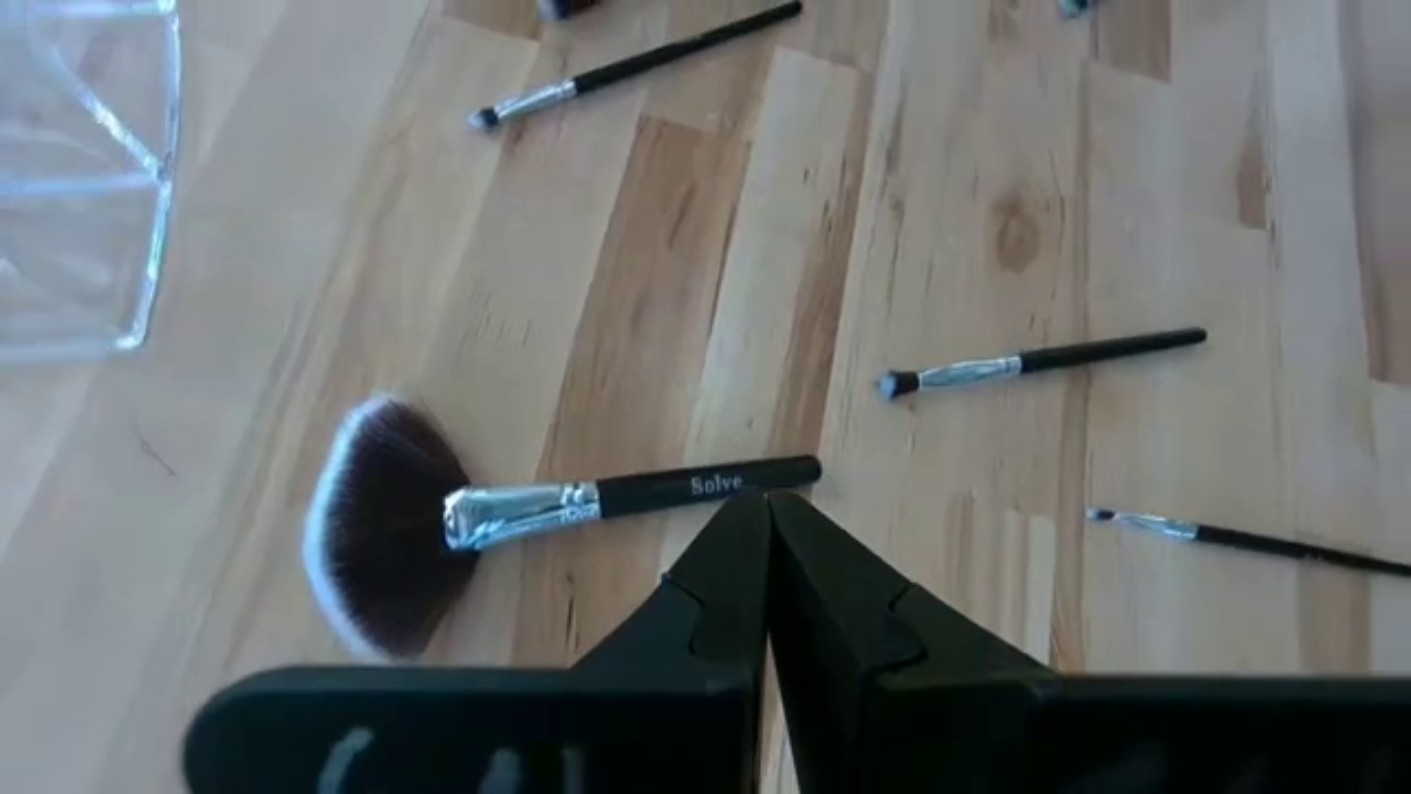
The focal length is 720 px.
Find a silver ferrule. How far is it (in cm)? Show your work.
Position in the image: (492, 517)
Opposite edges: (443, 520), (600, 512)
Size in the image = √((600 - 443)² + (520 - 512)²) = 157 px
True size ≈ 4.7 cm
Distance from the camera = focal length × true size / size in the image = 720 × 4.7 / 157 = 21.6 cm
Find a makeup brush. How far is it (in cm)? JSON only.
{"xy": [1046, 360], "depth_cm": 26.6}
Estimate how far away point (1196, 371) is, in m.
0.280
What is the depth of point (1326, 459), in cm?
27.8
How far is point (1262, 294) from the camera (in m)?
0.296
